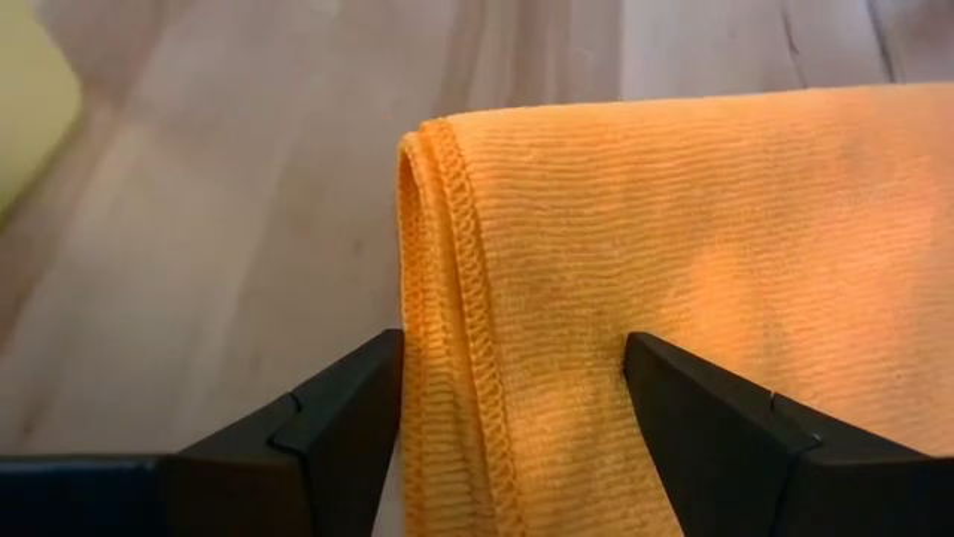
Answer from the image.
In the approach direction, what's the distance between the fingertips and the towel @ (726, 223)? 1.7 cm
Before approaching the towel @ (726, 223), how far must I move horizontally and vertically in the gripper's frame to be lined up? 5.0 cm right and 2.7 cm up
